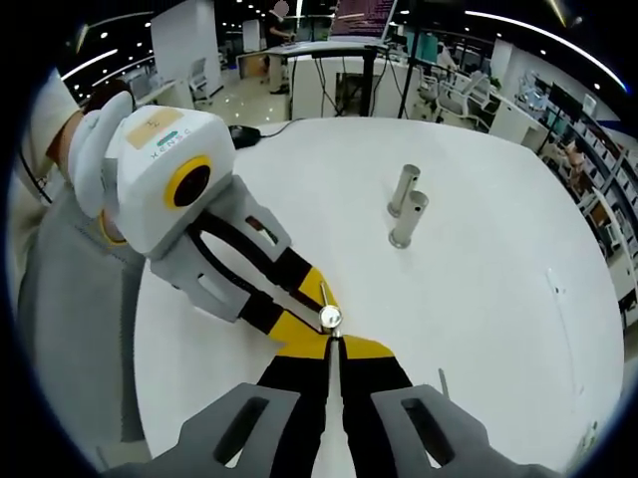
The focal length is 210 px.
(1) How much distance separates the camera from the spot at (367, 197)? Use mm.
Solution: About 264 millimeters
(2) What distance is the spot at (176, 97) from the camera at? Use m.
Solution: About 1.745 meters
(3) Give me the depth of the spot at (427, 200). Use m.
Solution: About 0.173 meters
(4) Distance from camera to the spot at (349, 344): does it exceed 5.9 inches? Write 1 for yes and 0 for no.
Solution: 0
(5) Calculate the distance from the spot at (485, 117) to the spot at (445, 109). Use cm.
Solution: About 182.4 centimeters
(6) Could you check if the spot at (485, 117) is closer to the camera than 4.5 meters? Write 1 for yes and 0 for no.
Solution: 1
